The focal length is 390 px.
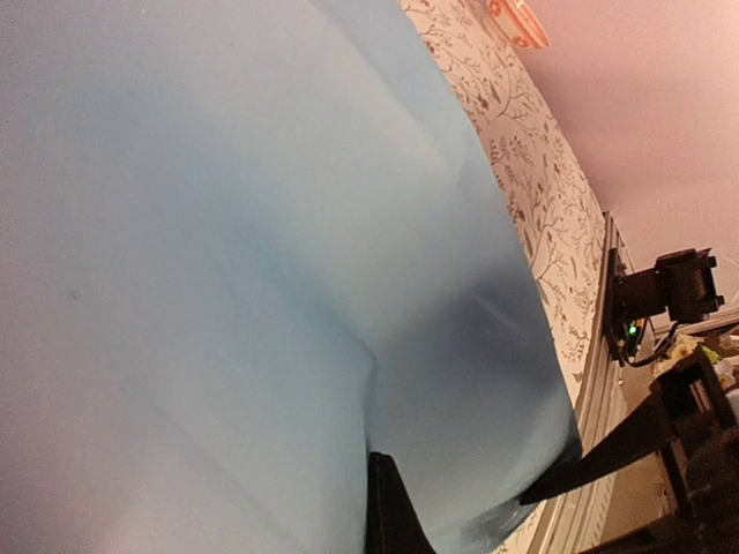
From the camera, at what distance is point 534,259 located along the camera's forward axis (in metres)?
0.304

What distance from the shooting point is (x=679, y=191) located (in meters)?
0.519

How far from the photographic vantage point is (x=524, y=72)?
1.652 feet

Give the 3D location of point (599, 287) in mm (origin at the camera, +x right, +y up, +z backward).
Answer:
(288, -20, -427)

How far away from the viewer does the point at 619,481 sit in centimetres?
33.9

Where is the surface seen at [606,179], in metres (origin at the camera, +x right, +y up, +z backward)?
(0.413, 0.158, -0.578)

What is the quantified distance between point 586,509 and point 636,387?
0.275 meters

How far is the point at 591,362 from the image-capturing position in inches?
13.54

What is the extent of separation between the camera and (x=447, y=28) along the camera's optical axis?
34.9 cm

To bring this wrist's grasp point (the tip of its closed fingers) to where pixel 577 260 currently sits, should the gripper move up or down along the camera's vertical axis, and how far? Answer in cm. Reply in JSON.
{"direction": "up", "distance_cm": 6.4}

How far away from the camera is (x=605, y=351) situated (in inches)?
15.10

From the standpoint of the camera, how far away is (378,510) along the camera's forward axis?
0.068 metres

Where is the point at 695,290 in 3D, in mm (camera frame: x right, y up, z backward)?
(387, -22, -350)

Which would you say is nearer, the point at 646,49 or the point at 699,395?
the point at 699,395

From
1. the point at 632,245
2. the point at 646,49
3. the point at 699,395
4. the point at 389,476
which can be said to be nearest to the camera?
the point at 389,476

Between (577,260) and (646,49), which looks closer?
(577,260)

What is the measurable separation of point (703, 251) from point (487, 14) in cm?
41.0

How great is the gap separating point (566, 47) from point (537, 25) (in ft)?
0.211

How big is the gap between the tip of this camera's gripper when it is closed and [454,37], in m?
0.400

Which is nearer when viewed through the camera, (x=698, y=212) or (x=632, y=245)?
(x=698, y=212)

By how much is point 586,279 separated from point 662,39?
40.4 centimetres

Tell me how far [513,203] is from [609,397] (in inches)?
9.73

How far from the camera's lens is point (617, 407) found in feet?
1.219

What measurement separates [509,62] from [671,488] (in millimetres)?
512

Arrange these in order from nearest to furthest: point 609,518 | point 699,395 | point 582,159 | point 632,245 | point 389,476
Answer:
point 389,476, point 699,395, point 609,518, point 582,159, point 632,245

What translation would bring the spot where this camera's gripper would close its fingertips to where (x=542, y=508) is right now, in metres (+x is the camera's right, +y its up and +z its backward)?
(0.123, -0.114, -0.129)
